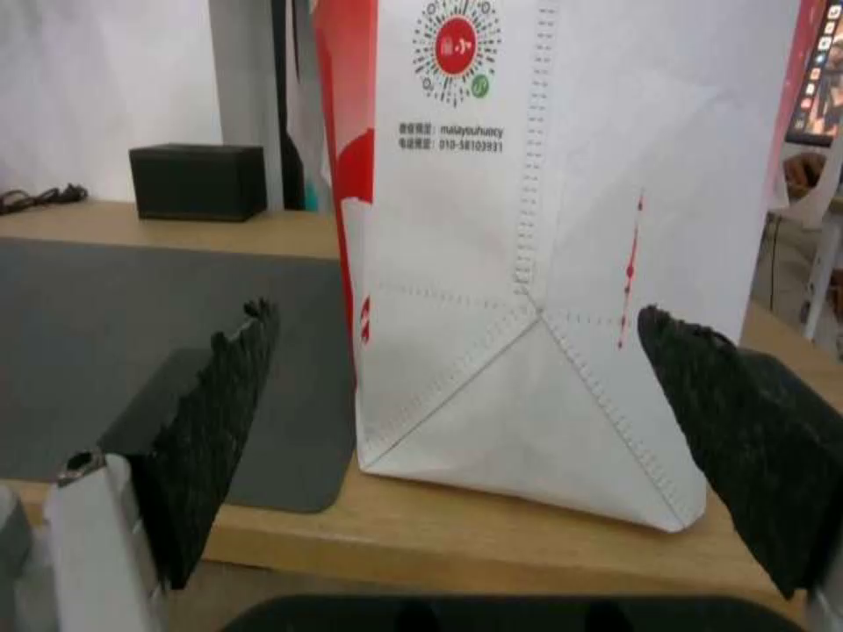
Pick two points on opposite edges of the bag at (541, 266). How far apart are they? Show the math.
Real size ≈ 21.4 cm
Edge pixels: (349, 266), (754, 266)
Size in the image = 754 − 349 = 405 px
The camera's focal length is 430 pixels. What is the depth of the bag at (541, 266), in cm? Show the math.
Distance from the camera = focal length × real size ÷ size in the image = 430 × 21.4 ÷ 405 = 22.7 cm
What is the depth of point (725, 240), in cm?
20.2
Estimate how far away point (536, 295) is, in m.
0.222
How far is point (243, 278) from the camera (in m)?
0.566
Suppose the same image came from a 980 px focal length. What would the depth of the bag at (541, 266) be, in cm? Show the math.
Distance from the camera = focal length × real size ÷ size in the image = 980 × 21.4 ÷ 405 = 51.8 cm
